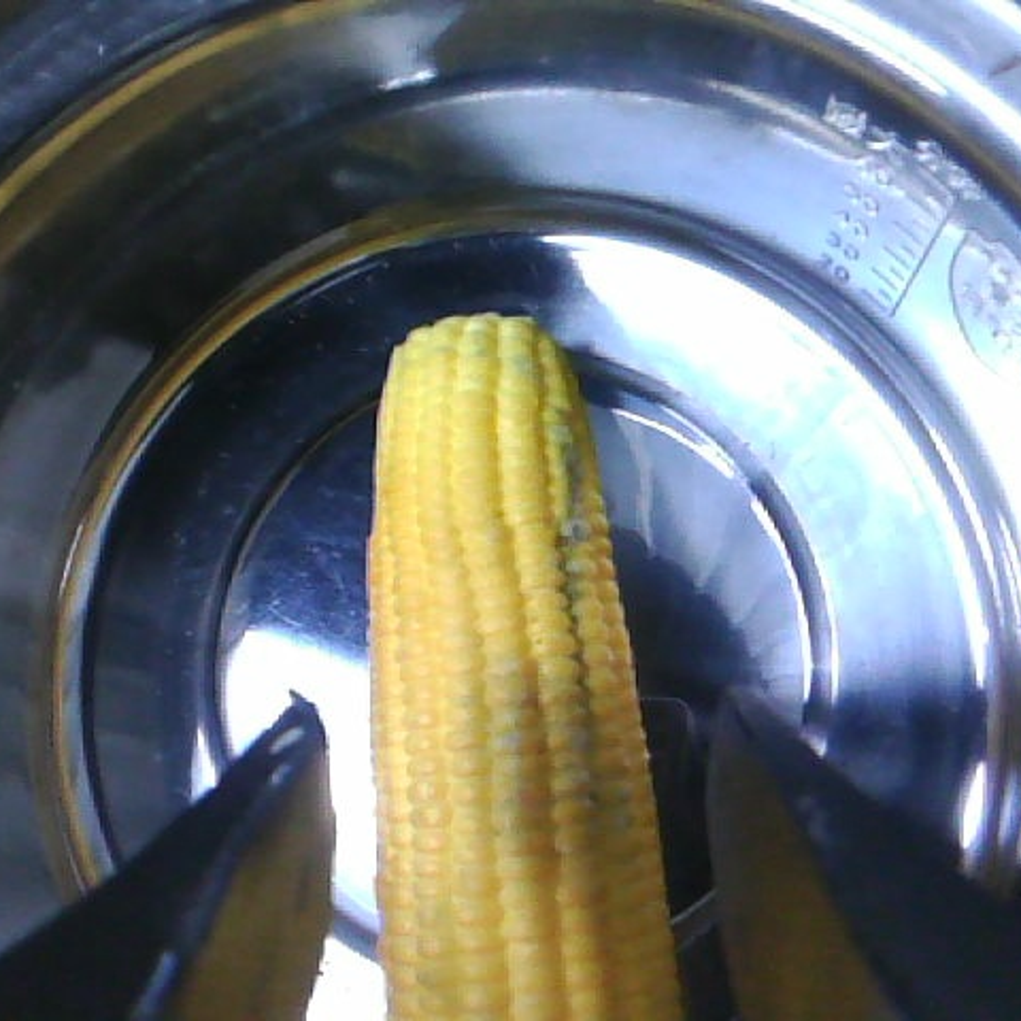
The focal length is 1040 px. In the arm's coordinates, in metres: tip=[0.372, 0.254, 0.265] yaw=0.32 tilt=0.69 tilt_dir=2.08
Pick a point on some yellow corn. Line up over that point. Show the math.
Yellow corn: at (496, 703)
Where the gripper would land: (563, 783)
Gap right in the picture ≈ -0.010 m
Gap up in the picture ≈ 0.013 m
Picture right, in the arm's axes = (cos(yaw), sin(yaw)) = (cos(0.32), sin(0.32)) = (0.949, 0.315)
Picture up, in the arm's axes = (-sin(yaw), cos(yaw)) = (-0.315, 0.949)
Move = gap right × picture right + gap up × picture up = -0.010 × (0.949, 0.315) + 0.013 × (-0.315, 0.949) = (-0.014, 0.009) m
Goal = tip + move = (0.372, 0.254) + (-0.014, 0.009) = (0.358, 0.263) m
Length of the move = √((-0.014)² + 0.009²) = 0.017 m
Lined up before the move (within 0.02 m)? 0.017 < 0.02, so yes
